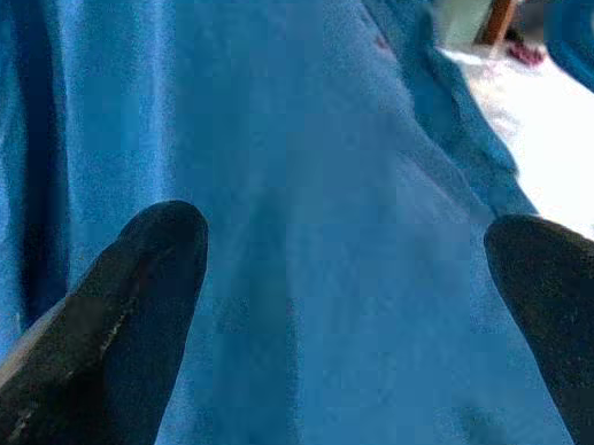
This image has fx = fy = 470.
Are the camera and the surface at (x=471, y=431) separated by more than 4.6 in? yes
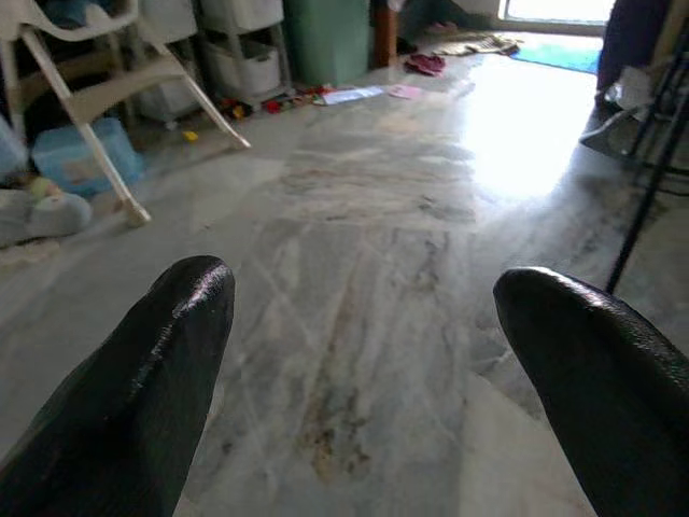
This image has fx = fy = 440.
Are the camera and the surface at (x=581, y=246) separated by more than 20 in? yes
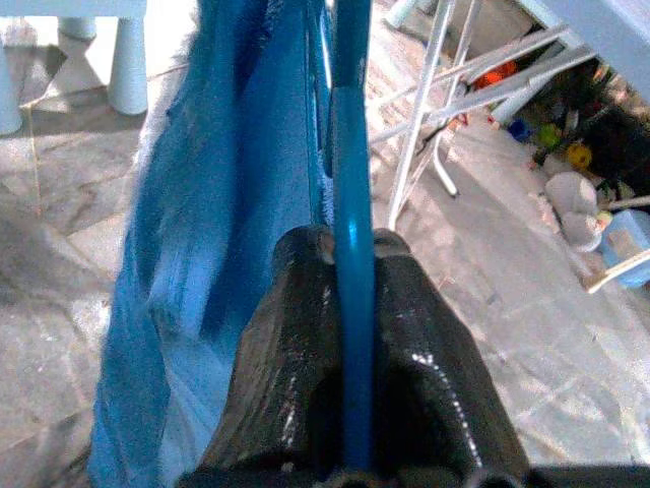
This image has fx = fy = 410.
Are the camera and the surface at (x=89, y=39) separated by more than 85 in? no
